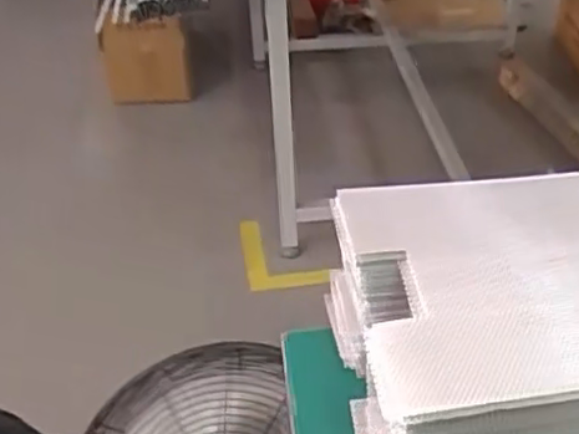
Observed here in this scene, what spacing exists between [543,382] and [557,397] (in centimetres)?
1.8

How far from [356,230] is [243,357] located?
1.840 feet

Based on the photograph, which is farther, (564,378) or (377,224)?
(377,224)

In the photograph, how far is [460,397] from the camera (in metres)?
0.493

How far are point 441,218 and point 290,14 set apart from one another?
1886 mm

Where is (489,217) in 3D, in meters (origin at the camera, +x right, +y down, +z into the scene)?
(0.168, 0.000, 0.636)

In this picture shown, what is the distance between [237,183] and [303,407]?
1.584m

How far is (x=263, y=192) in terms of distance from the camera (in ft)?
6.953

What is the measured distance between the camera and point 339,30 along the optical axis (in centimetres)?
275.9

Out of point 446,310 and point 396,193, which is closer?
point 446,310

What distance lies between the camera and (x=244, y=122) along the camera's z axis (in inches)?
84.75

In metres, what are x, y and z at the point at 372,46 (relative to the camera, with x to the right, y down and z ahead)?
(0.287, -0.565, 2.625)

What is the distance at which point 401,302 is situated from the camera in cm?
63.2

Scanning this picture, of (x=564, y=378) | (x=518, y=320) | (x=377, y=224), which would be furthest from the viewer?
(x=377, y=224)

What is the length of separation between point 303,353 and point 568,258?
24.6cm

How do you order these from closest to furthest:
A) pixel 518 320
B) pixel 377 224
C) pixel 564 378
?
pixel 564 378 < pixel 518 320 < pixel 377 224

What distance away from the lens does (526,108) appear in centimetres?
252.3

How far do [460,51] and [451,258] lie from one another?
2.191m

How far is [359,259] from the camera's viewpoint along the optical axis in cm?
61.8

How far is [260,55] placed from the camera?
2.448 m

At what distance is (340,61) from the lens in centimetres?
262.9

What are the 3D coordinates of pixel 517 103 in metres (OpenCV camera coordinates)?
(0.754, -0.375, 2.510)
